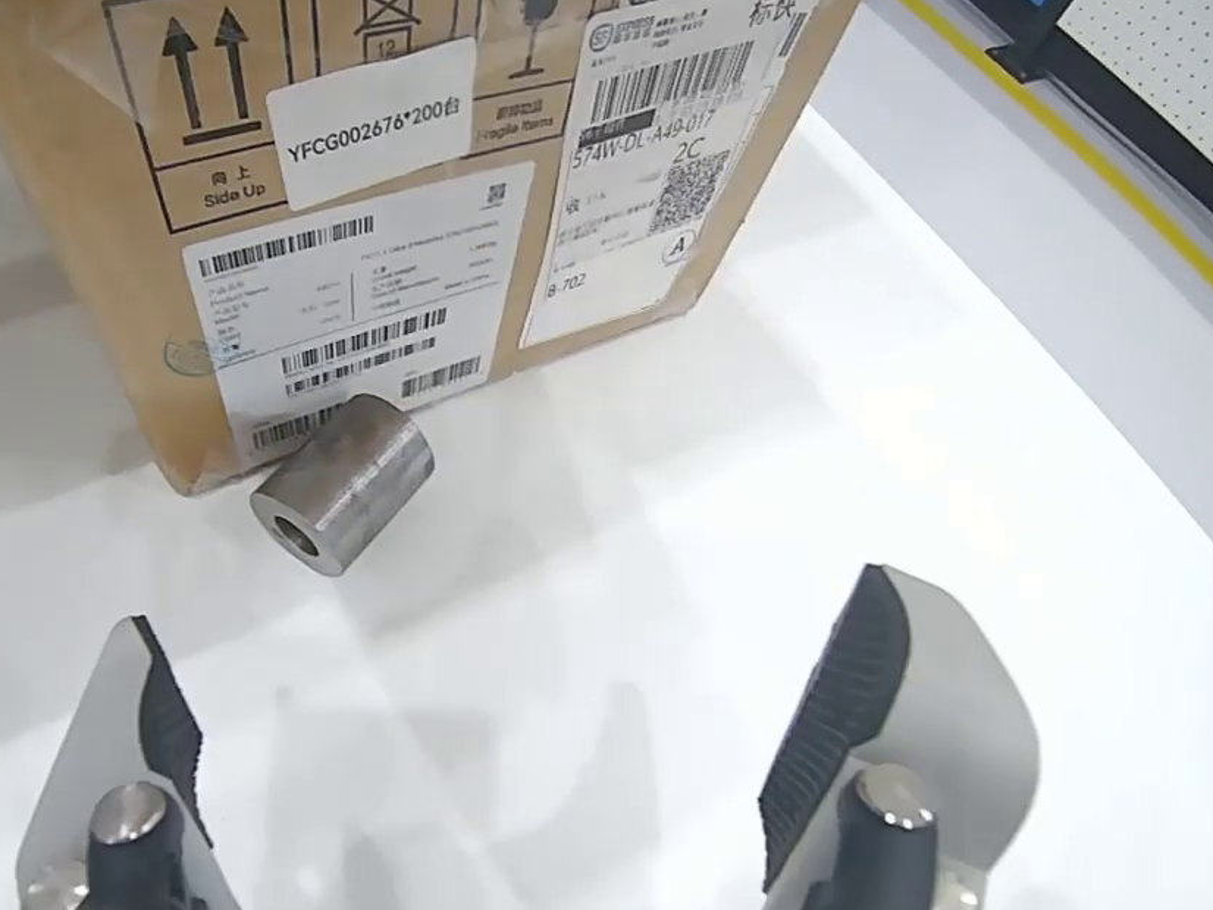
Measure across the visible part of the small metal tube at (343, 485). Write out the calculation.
Physical size ≈ 5.7 cm
Edges: (283, 547), (410, 418)
Apparent size = sqrt((410 - 283)^2 + (547 - 418)^2) = 181 px
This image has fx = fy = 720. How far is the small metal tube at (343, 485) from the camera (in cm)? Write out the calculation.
Distance from the camera = focal length * physical size / apparent size = 720 * 5.7 / 181 = 22.7 cm
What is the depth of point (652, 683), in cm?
24.3
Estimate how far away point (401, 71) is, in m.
0.14
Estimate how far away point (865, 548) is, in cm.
27.9
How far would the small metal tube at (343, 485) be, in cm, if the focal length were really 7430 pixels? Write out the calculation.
Distance from the camera = focal length * physical size / apparent size = 7430 * 5.7 / 181 = 234.0 cm
